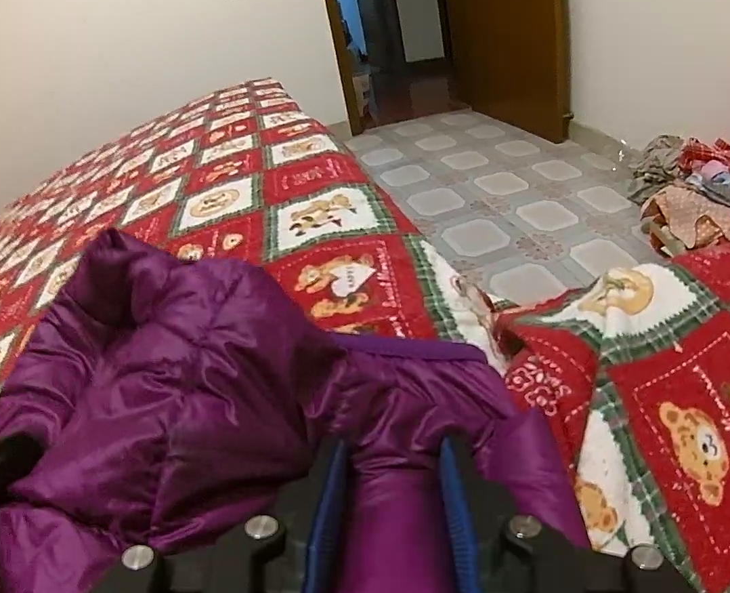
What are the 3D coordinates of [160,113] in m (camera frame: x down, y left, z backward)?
(-0.957, 1.040, -1.815)

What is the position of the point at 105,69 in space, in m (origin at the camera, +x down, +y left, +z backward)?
(-1.166, 1.284, -1.560)

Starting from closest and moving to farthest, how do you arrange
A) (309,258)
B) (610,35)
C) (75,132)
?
(309,258), (610,35), (75,132)

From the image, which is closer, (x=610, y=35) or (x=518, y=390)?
(x=518, y=390)

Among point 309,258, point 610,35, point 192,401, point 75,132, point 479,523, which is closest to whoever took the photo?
point 479,523

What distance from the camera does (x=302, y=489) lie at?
0.084 m

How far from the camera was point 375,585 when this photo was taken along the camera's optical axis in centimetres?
7.6

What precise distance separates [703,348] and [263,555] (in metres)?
0.188

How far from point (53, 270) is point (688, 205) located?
4.942ft

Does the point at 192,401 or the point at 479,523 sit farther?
the point at 192,401

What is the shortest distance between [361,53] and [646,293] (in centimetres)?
365.5

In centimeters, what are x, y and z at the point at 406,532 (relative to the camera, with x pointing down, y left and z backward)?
(5.6, -0.9, -8.8)

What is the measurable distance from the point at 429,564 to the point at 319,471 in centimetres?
3.4

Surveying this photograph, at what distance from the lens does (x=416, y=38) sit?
3.402 meters

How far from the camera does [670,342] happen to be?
14.8 centimetres

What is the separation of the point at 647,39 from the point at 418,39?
8.893 feet

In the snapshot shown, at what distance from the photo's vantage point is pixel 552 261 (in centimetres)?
118.1

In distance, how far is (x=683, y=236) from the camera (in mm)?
986

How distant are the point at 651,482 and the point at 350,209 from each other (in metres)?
0.278

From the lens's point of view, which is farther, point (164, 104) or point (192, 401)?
point (164, 104)

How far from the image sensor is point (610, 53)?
1378 mm

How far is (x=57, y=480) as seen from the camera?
4.07 inches

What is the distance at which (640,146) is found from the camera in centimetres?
146.1
